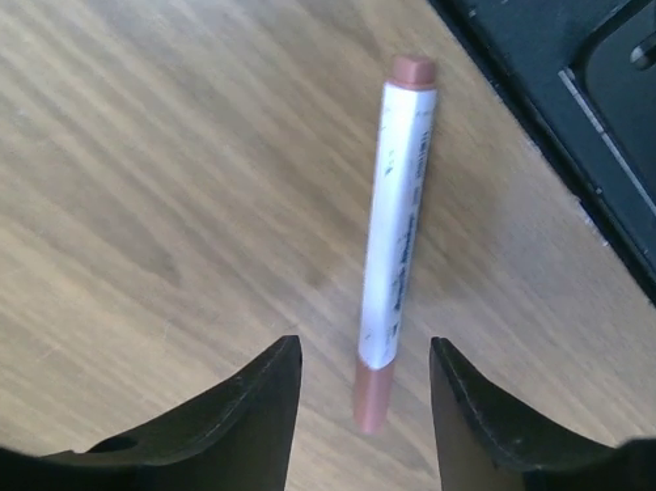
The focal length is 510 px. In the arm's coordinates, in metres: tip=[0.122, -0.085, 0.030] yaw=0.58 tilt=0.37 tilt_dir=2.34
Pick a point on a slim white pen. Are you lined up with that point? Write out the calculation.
Slim white pen: pixel (407, 104)
Going straight down, the gripper lands at: (369, 325)
Gap right in the image ≈ 0.011 m
Gap up in the image ≈ 0.066 m
Image right, in the arm's axes = (cos(yaw), sin(yaw)) = (cos(0.58), sin(0.58)) = (0.836, 0.548)
Image up, in the arm's axes = (-sin(yaw), cos(yaw)) = (-0.548, 0.836)
Move = gap right × image right + gap up × image up = 0.011 × (0.836, 0.548) + 0.066 × (-0.548, 0.836) = (-0.027, 0.061) m
New position = tip + move = (0.122, -0.085) + (-0.027, 0.061) = (0.095, -0.024) m
Length of the move = √((-0.027)² + 0.061²) = 0.067 m
Lined up (within 0.02 m)? 0.067 ≥ 0.02, so no
